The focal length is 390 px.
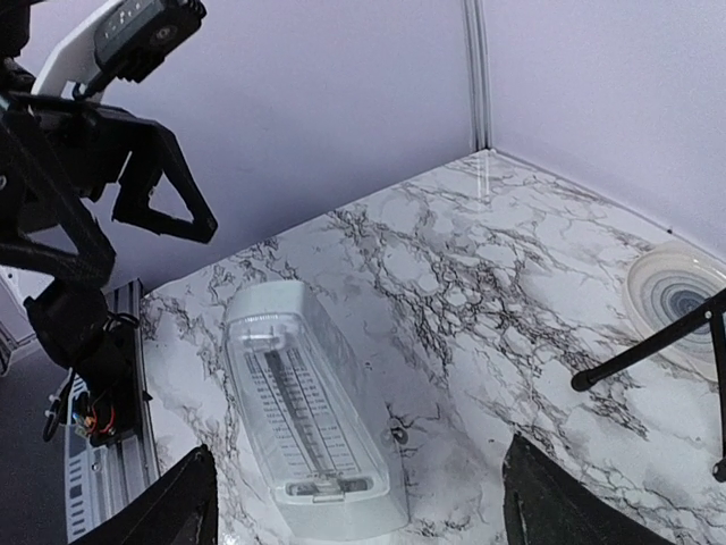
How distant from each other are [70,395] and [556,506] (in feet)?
1.83

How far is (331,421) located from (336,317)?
251mm

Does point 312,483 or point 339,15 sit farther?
point 339,15

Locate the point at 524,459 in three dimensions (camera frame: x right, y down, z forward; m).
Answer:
(0.041, 0.046, 0.081)

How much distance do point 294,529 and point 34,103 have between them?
0.32 metres

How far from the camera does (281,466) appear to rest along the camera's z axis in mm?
218

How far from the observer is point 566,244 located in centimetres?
46.9

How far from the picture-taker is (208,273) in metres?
0.57

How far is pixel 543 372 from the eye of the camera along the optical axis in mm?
332

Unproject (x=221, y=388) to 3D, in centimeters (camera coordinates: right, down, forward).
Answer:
(-14.1, 12.7, 38.9)

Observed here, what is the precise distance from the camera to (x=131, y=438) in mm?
348

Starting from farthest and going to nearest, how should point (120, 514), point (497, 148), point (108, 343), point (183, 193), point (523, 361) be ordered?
point (497, 148) > point (108, 343) > point (523, 361) > point (183, 193) > point (120, 514)

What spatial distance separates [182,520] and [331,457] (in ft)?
0.51

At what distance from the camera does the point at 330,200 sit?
699 mm

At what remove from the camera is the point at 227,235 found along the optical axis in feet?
2.11

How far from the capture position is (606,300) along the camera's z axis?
1.250 feet

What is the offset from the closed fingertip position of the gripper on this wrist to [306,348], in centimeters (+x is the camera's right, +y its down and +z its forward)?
(-2.2, -1.7, 7.7)

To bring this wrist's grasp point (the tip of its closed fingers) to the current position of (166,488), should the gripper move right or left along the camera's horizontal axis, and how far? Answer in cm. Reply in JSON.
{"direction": "left", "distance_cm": 4.2}

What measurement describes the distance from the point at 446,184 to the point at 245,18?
16.71 inches

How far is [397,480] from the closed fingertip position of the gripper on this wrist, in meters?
0.19

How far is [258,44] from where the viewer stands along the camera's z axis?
0.51m

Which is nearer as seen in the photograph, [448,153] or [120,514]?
[120,514]

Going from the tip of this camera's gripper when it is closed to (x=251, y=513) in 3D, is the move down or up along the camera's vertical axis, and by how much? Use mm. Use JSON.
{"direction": "down", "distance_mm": 150}

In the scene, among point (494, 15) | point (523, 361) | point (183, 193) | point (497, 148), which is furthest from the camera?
point (497, 148)

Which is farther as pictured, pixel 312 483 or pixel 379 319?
pixel 379 319

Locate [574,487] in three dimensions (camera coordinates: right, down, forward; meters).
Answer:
(0.047, 0.046, 0.065)

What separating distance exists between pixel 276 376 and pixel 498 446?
0.21 meters
